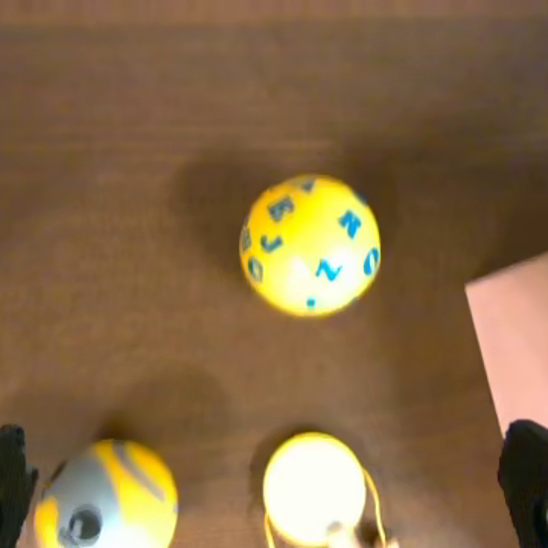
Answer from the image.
Suppose the picture is spun 180°: on which side of the lettered ball near x=308, y=241 does the yellow ball near x=108, y=503 land, right or left? Return JSON. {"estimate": "right"}
If a robot wrongly reported which side of the yellow ball near x=108, y=503 the lettered ball near x=308, y=241 is on, what did it report, right or left? Return JSON. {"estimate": "left"}
Trimming the picture strip by strip from its top, does the lettered ball near x=308, y=241 survive longer than the yellow ball near x=108, y=503? Return JSON. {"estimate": "no"}
